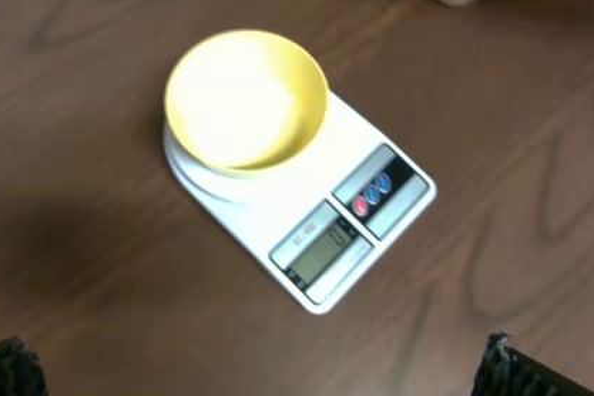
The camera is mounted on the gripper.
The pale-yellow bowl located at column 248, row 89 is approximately 0.115 m in width.
